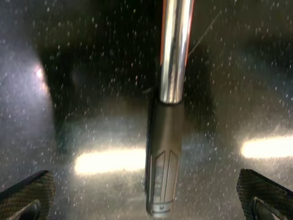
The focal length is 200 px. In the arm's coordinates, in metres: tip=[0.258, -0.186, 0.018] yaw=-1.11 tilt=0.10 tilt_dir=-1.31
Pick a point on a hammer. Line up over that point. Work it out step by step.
Hammer: pixel (164, 152)
Where the gripper would land: (143, 144)
Error right in the image ~ 0.011 m
Error up in the image ~ 0.000 m
Image right, in the arm's axes = (cos(yaw), sin(yaw)) = (cos(-1.11), sin(-1.11)) = (0.445, -0.896)
Image up, in the arm's axes = (-sin(yaw), cos(yaw)) = (0.896, 0.445)
Move = error right * image right + error up * image up = 0.011 * (0.445, -0.896) + 0.000 * (0.896, 0.445) = (0.005, -0.010) m
Target = tip + move = (0.258, -0.186) + (0.005, -0.010) = (0.263, -0.196) m
Distance to move = sqrt(0.005**2 + (-0.010)**2) = 0.011 m
Lined up already (within 0.02 m)? 0.011 < 0.02, so yes
